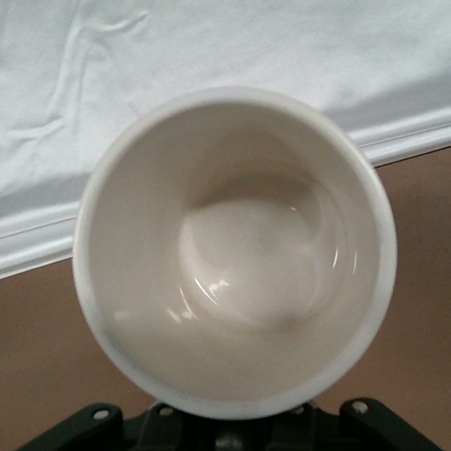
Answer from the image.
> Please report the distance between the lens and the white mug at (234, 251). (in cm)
19.2cm
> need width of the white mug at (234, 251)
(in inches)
3.7in
